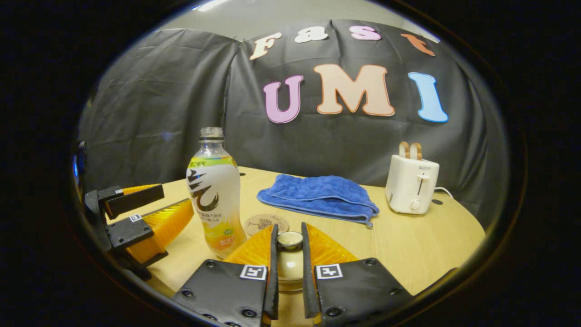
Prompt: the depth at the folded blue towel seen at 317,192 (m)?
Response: 0.392 m

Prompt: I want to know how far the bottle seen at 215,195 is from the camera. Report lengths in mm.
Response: 129 mm

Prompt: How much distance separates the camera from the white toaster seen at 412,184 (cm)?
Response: 27.5 cm

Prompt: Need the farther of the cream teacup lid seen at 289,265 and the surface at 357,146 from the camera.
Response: The surface at 357,146

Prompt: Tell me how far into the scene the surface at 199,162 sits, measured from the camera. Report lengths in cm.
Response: 12.5 cm

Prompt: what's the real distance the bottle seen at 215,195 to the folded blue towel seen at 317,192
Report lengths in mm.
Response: 306 mm

